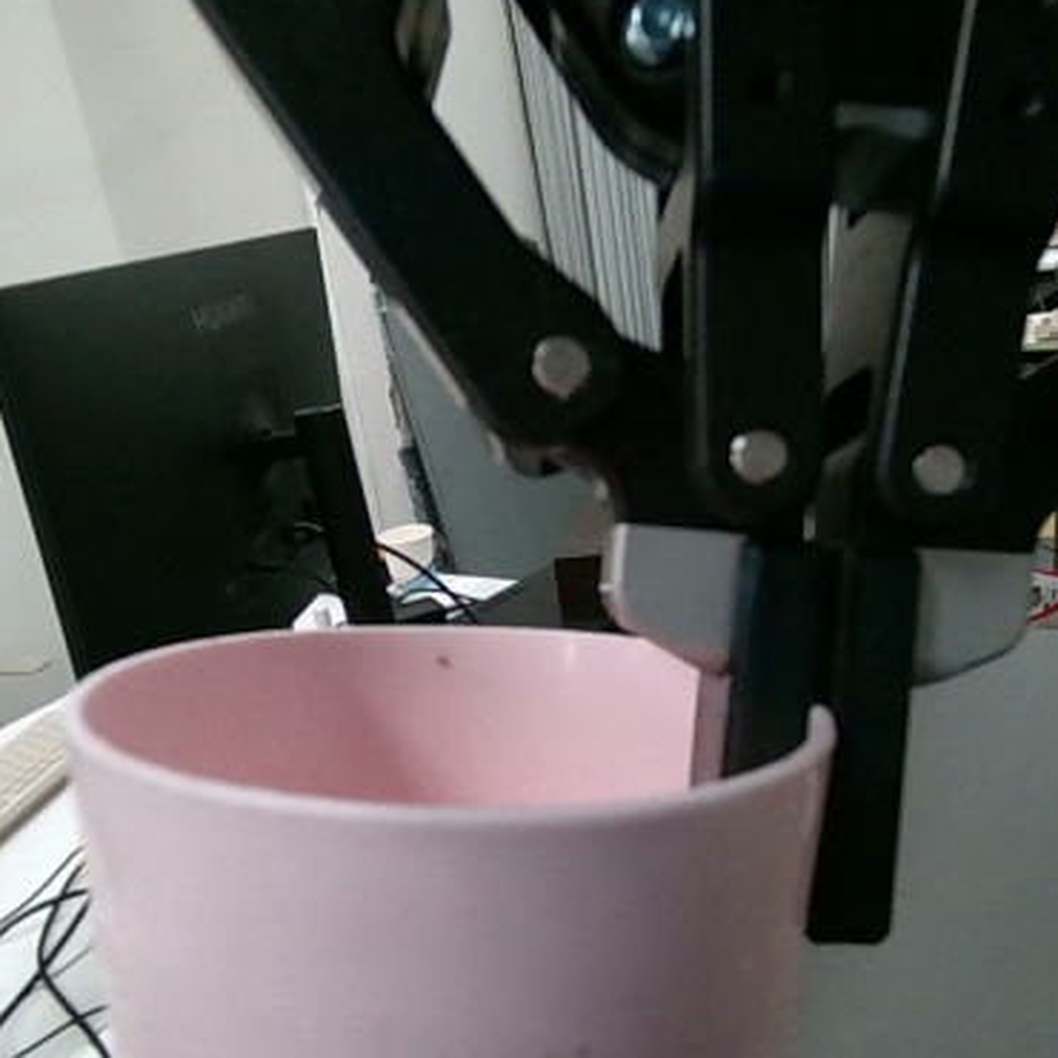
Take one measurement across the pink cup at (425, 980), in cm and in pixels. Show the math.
Actual size: about 7.2 cm
Endpoints: (110, 980), (793, 980)
Size in the image = 793 - 110 = 683 px
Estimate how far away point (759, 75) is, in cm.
12.2
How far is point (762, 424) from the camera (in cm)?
13.2
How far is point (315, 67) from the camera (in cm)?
12.4
